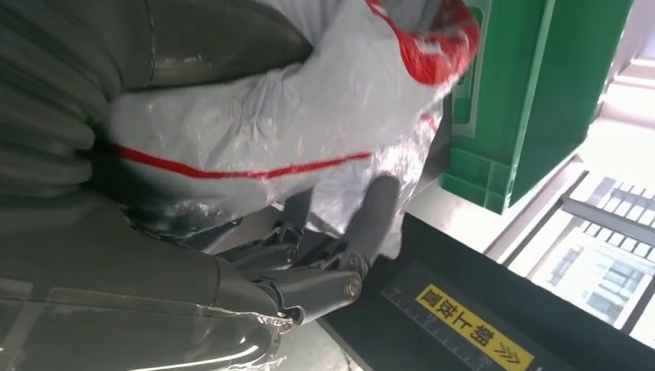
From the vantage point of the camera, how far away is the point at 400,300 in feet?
0.97

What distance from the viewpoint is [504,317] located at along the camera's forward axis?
0.26 metres

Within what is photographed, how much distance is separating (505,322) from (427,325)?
0.193ft

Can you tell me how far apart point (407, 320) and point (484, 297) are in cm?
6.6

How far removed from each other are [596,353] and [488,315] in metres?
0.07

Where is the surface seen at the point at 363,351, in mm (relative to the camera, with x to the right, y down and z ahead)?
(29, 133, 271)

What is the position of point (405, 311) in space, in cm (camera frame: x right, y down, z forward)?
(6.6, 10.7, 28.7)

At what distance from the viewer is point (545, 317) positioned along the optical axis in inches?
10.15

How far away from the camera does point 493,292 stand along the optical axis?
0.28 metres

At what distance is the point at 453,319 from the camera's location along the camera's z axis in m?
0.27

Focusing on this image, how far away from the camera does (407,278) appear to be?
0.31 meters

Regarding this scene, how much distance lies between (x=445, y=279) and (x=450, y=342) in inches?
2.21

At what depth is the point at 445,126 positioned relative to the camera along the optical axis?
0.46 metres

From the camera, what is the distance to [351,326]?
289 mm
